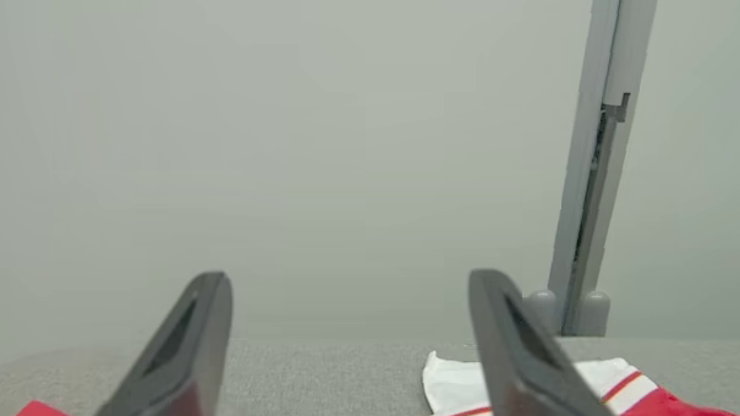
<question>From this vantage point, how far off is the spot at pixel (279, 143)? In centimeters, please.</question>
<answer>72.4 cm</answer>
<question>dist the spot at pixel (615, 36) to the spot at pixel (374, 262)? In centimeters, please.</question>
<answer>39.3 cm</answer>
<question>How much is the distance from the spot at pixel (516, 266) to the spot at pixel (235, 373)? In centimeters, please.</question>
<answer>46.8 cm</answer>
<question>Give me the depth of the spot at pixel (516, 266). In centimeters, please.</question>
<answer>78.2 cm</answer>
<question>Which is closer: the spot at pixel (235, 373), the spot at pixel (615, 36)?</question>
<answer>the spot at pixel (235, 373)</answer>
